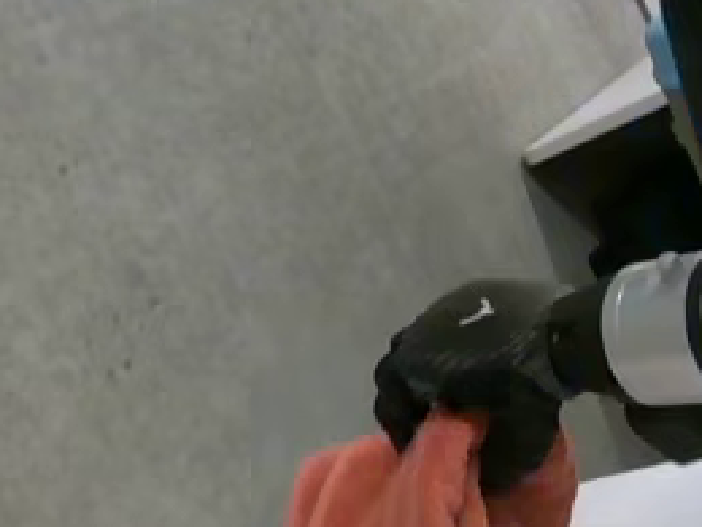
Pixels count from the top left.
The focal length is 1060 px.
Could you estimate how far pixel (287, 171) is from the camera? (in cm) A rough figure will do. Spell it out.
One hundred nineteen centimetres

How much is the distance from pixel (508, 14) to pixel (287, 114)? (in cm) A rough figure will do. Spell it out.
Eighty-two centimetres

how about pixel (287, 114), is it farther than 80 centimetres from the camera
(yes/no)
Yes

